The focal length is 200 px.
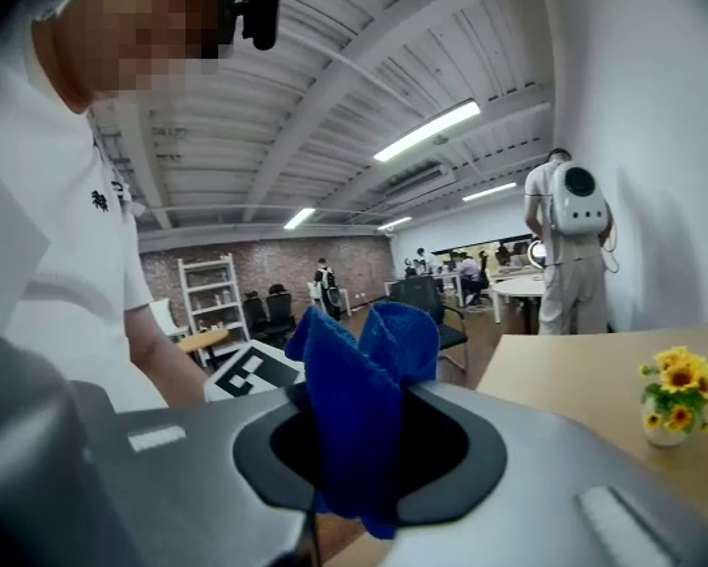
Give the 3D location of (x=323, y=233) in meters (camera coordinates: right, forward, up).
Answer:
(-0.791, 4.925, 1.271)

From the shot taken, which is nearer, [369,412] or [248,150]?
[369,412]

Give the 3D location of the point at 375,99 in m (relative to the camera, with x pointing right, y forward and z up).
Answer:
(0.160, 1.517, 1.826)

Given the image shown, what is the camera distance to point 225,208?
3256mm

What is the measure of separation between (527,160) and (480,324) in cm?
283.6

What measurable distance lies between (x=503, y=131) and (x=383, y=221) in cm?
363.4

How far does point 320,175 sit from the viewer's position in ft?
9.830

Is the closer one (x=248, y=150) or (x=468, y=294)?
(x=248, y=150)

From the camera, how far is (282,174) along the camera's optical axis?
106.98 inches

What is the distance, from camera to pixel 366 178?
3.015 metres

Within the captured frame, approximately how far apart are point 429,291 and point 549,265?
41.65 inches

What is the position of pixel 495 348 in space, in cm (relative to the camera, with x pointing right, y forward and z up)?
(151.2, 175.4, -71.9)

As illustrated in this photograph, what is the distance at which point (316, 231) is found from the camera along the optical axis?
4.835 meters

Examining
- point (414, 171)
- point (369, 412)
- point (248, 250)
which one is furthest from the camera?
point (248, 250)

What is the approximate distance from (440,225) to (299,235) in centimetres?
345.9

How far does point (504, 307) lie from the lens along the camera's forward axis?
2.822 m

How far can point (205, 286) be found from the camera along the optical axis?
10.115 feet

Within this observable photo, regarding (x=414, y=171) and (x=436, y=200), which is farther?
(x=436, y=200)

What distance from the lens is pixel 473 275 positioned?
350.5cm

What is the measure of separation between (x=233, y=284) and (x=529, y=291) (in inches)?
161.17

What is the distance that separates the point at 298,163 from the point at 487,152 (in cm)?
307.9

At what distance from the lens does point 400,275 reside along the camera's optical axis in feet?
19.511

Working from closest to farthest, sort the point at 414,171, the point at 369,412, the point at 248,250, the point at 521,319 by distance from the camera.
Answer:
the point at 369,412, the point at 521,319, the point at 414,171, the point at 248,250
